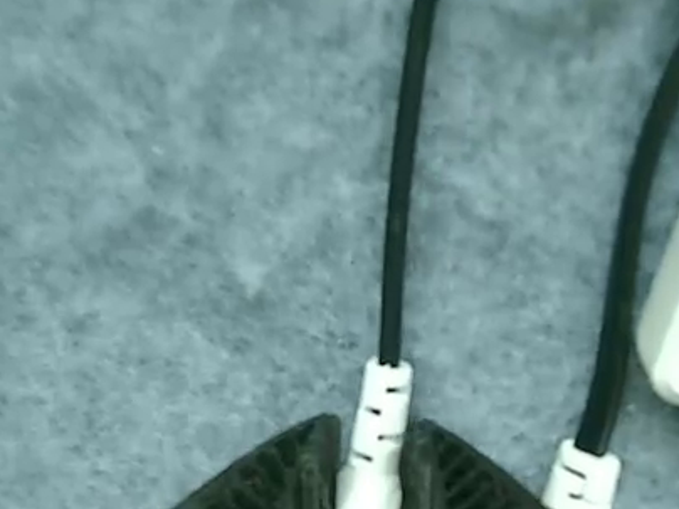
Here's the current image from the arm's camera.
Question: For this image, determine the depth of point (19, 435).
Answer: 137 mm

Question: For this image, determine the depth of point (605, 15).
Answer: 102 mm

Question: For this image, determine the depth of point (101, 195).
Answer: 124 mm

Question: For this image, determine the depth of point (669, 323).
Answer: 92 mm

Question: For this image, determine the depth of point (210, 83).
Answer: 116 mm

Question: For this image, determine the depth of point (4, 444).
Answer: 138 mm

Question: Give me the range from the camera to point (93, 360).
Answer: 131 mm

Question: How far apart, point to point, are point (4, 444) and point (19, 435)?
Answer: 4 mm

